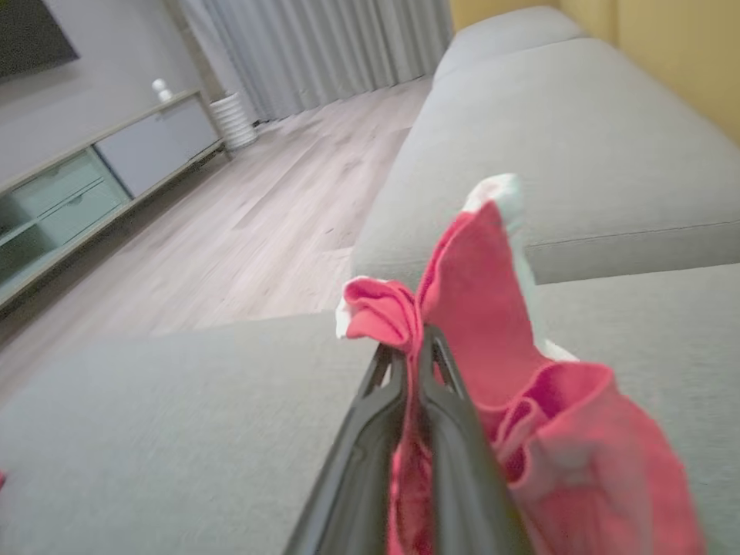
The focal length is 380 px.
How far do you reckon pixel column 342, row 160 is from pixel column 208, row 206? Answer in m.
approximately 0.79 m
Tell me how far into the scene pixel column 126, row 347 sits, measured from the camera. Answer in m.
approximately 0.50 m
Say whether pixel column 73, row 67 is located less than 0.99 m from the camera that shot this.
no
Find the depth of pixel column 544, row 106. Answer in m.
approximately 0.70 m
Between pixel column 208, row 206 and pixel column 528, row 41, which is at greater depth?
pixel column 208, row 206
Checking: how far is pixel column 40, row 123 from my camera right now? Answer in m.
approximately 2.16 m
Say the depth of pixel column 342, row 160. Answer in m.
approximately 2.10 m
